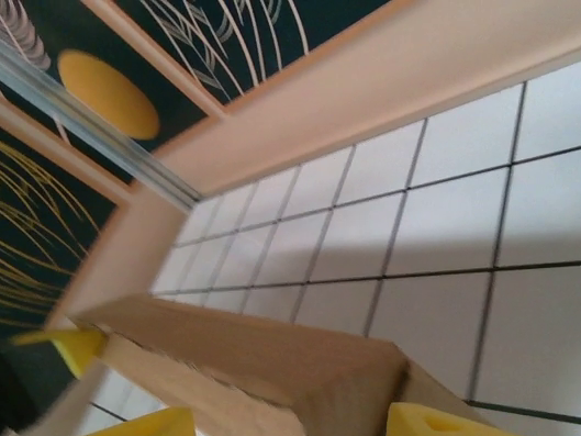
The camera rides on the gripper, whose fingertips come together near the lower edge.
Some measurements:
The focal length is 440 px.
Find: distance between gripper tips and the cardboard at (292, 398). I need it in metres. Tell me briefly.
It measures 0.032 meters.
